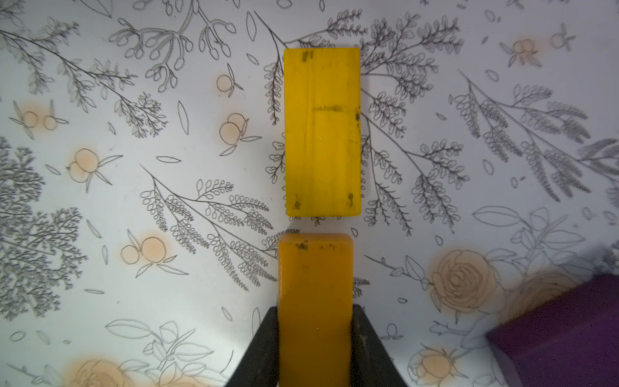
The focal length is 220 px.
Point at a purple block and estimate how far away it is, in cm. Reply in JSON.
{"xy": [563, 334], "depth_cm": 8.5}
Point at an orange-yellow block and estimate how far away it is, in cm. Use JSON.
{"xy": [314, 288], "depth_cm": 8.3}
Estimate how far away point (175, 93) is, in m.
0.099
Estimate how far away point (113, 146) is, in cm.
9.9
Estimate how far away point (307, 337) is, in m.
0.083
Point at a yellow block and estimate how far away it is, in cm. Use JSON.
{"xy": [323, 132], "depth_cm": 8.4}
